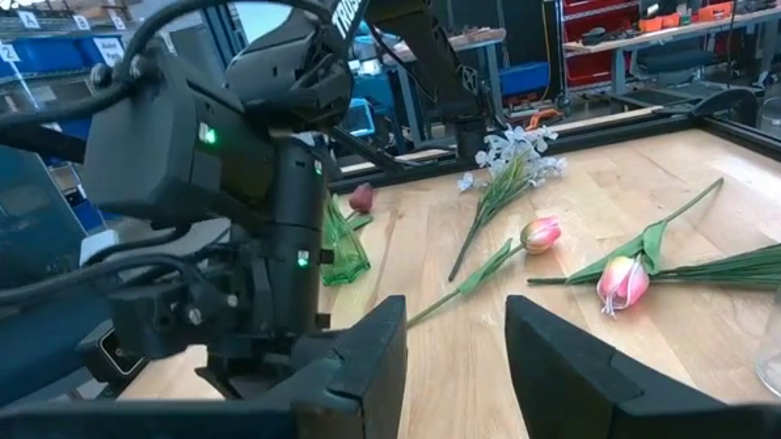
Which way should the gripper move sideways to bump into the green vase, right or left, from the camera's view? Answer: left
Suppose the green vase is slid to the left in the camera's view while the gripper stays still. Relative to the gripper, is the green vase moving away from it or toward it? Answer: away from it
